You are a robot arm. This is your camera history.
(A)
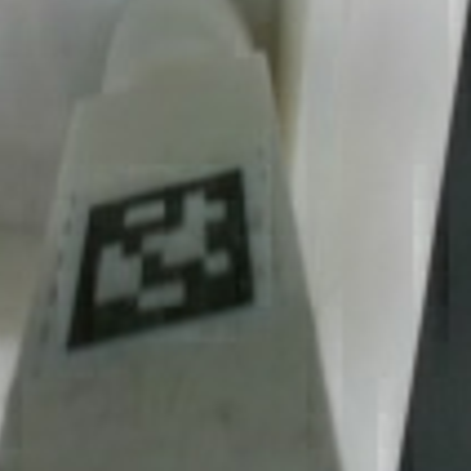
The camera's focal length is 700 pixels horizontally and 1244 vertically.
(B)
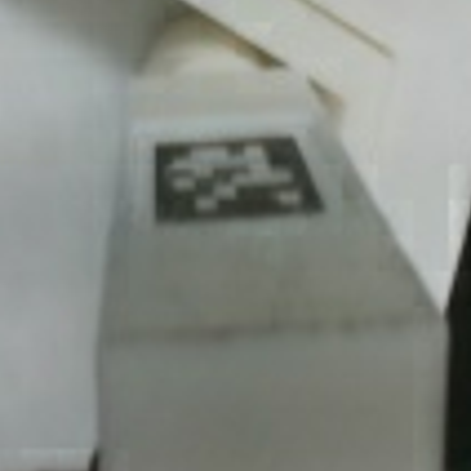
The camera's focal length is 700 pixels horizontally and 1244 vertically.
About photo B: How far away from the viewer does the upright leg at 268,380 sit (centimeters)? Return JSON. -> {"estimate_cm": 6.3}
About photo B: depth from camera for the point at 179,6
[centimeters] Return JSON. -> {"estimate_cm": 14.5}
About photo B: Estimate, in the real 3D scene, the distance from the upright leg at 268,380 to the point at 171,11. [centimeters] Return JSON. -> {"estimate_cm": 9.0}
